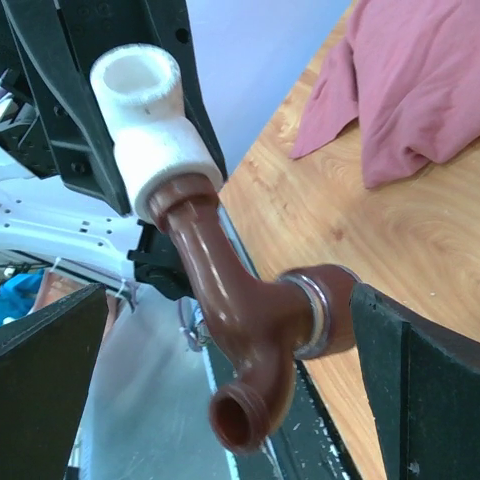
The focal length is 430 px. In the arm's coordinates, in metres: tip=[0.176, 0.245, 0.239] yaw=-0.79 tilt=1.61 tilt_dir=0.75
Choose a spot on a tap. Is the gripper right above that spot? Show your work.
Tap: pixel (225, 341)
Going straight down, the gripper lands at: (227, 294)
Offset right in the picture ~ 0.001 m
Offset up in the picture ~ -0.019 m
Picture right, in the arm's axes = (cos(yaw), sin(yaw)) = (cos(-0.79), sin(-0.79)) = (0.704, -0.710)
Picture up, in the arm's axes = (-sin(yaw), cos(yaw)) = (0.710, 0.704)
Move = offset right * picture right + offset up * picture up = 0.001 * (0.704, -0.710) + (-0.019) * (0.710, 0.704) = (-0.013, -0.014) m
Target = tip + move = (0.176, 0.245) + (-0.013, -0.014) = (0.163, 0.231) m
Length of the move = sqrt((-0.013)**2 + (-0.014)**2) = 0.019 m
Lined up (within 0.02 m)? 0.019 < 0.02, so yes
